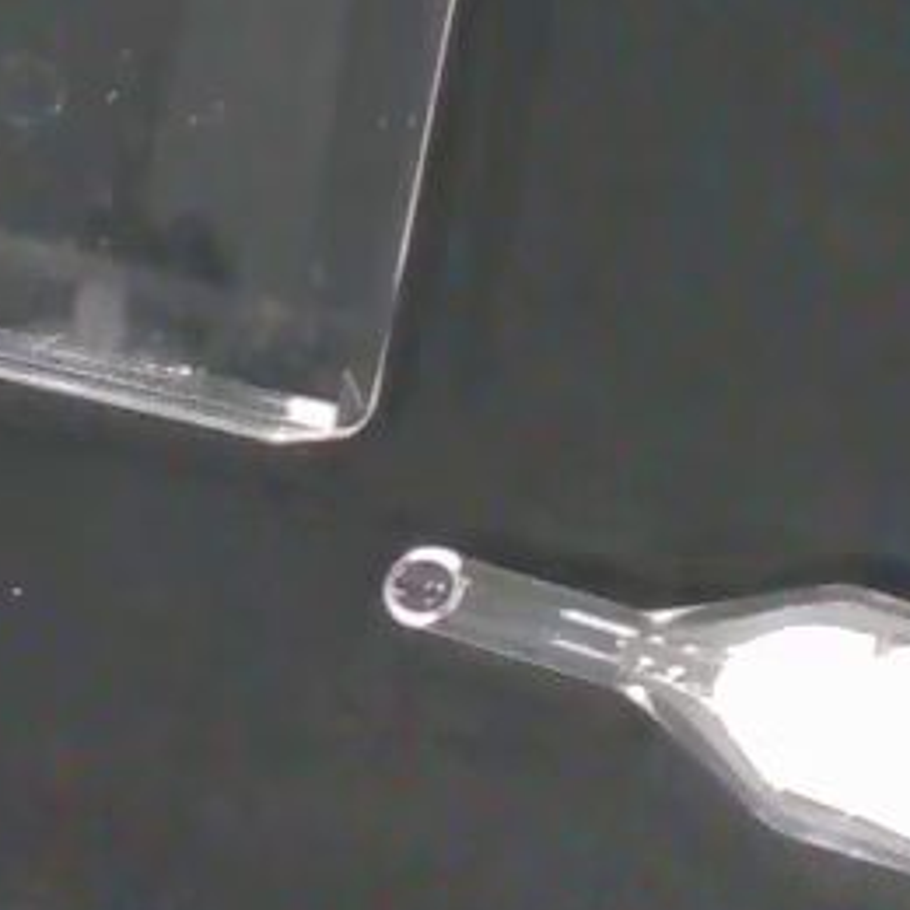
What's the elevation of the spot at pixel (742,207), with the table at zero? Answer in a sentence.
The spot at pixel (742,207) is 0.0 centimetres above the table.
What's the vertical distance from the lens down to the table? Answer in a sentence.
The lens's height over the table is 30.0 centimetres.
